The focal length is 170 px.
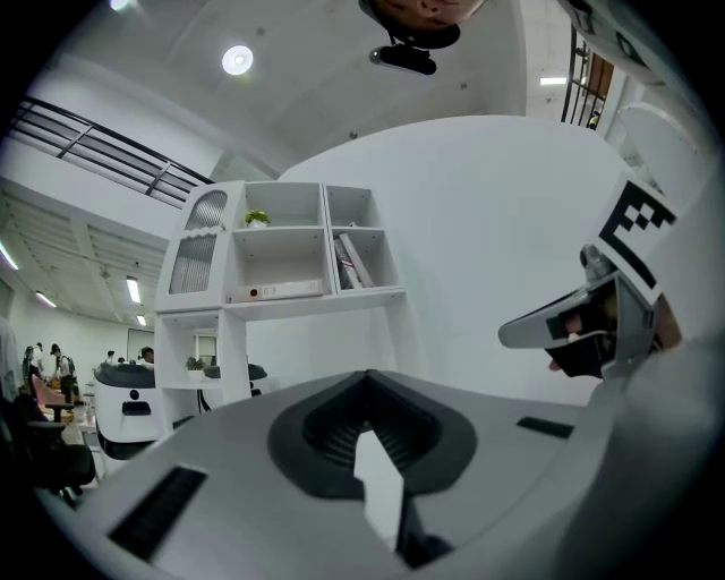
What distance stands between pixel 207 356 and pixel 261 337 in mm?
5103

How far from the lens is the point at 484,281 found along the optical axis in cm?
70.8

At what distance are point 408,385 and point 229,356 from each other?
0.615m

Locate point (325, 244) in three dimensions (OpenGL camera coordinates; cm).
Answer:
(-14.2, 18.3, -64.4)

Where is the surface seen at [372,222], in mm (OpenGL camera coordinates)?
(53, 362, -863)

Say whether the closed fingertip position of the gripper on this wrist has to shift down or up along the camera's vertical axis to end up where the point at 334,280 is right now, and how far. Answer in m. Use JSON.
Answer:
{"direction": "up", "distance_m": 0.091}

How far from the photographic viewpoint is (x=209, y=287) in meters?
0.452

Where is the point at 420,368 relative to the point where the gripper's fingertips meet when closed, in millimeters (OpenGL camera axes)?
(216, -244, -489)

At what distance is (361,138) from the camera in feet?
4.451

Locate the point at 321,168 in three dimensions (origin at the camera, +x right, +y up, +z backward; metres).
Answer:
(-0.433, 1.303, -1.552)

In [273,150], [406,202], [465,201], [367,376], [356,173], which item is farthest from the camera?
[273,150]

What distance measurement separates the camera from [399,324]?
726 mm

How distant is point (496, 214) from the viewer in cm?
71.3

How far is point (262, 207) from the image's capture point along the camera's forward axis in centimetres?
77.9

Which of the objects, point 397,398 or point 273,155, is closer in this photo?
point 397,398

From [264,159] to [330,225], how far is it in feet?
11.393

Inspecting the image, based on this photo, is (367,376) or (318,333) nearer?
(367,376)

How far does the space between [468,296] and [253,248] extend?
39.81 inches

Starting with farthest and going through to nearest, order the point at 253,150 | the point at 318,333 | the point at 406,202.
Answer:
1. the point at 253,150
2. the point at 318,333
3. the point at 406,202

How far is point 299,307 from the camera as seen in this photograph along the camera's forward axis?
0.600 meters

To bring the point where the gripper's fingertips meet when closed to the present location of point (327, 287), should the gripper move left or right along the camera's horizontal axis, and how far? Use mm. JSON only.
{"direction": "left", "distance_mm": 133}

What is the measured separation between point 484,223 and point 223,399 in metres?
1.296

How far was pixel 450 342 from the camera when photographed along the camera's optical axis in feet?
2.416

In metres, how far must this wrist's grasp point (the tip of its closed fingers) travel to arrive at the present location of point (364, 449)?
0.524

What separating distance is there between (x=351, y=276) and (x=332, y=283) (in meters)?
0.088

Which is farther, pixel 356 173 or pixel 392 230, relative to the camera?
pixel 356 173

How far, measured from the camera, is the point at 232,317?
20.76 inches
